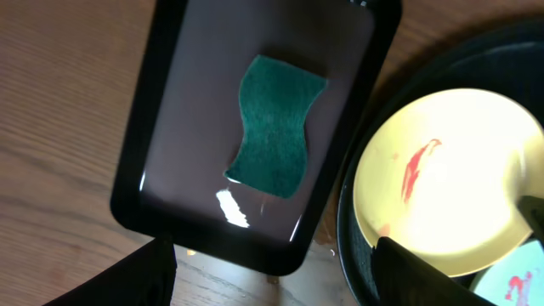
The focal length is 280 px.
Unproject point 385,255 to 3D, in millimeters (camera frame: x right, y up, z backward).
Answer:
(35, -32, -87)

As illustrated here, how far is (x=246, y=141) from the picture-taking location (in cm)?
25.3

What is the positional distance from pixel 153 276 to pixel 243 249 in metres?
0.216

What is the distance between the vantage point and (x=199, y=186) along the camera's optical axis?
28.6 centimetres

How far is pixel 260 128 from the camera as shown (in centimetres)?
24.7

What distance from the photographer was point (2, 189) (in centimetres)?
29.2

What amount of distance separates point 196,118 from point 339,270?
0.737ft

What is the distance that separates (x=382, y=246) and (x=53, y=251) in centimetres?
36.5

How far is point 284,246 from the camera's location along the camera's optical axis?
0.296m

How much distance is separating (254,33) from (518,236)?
1.057 ft

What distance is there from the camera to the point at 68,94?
0.272m

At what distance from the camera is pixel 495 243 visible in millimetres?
276

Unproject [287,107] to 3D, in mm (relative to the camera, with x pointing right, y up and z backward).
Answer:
(12, 40, -242)

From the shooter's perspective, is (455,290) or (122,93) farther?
(122,93)

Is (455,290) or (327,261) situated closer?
(455,290)

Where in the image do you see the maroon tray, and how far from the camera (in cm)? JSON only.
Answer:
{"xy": [183, 144], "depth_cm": 27.8}

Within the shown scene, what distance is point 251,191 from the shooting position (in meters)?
0.285

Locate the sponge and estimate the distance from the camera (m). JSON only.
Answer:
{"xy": [274, 125], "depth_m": 0.245}
